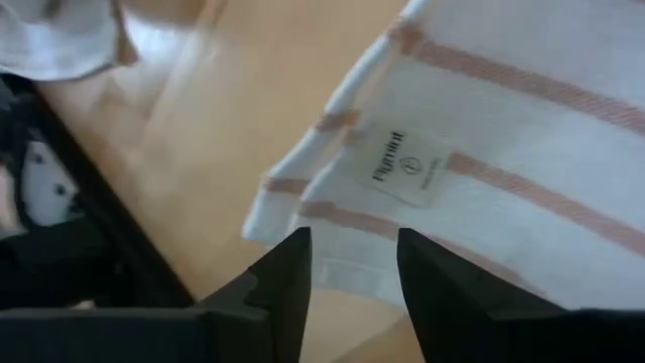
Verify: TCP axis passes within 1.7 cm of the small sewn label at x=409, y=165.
No
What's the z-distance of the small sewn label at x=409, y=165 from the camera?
About 13.5 cm.
